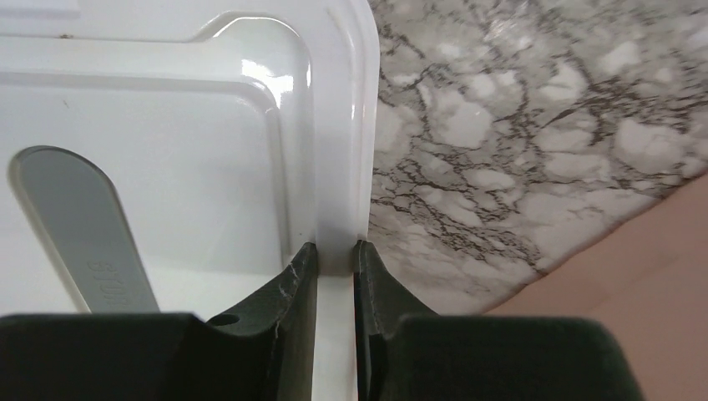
d(the white lid at <167, 125>, pixel <64, 159>): 1.8 in
measured distance pixel <365, 134> to pixel <636, 305>: 5.2 in
straight-line distance pixel <675, 212> to pixel <518, 124>: 3.4 in
distance pixel <553, 335> to pixel <275, 287>: 2.9 in
distance from camera to pixel <636, 305>: 5.8 in
